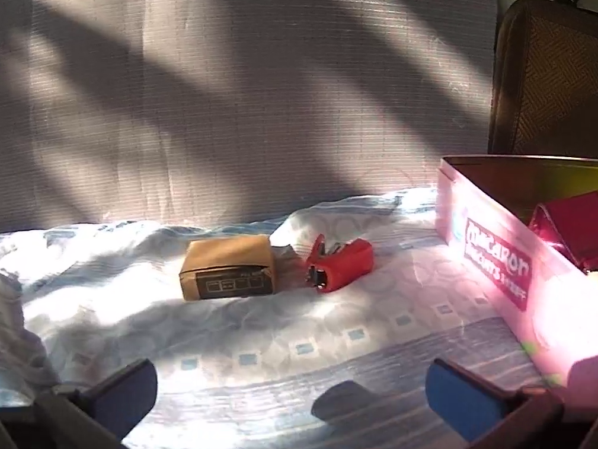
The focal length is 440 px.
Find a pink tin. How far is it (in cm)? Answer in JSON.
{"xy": [495, 262], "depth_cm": 27.8}
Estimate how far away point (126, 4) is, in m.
0.314
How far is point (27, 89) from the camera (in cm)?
32.5
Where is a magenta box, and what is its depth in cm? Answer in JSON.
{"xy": [581, 229], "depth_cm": 31.3}
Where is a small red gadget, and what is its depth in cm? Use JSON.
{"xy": [341, 265], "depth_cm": 31.4}
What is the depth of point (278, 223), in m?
0.416
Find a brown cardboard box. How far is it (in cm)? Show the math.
Position in the image: (226, 266)
Edges: (180, 271), (275, 264)
Apparent size = sqrt((275 - 180)^2 + (271 - 264)^2) = 95 px
Actual size: about 6.6 cm
Distance from the camera = focal length * actual size / apparent size = 440 * 6.6 / 95 = 30.6 cm
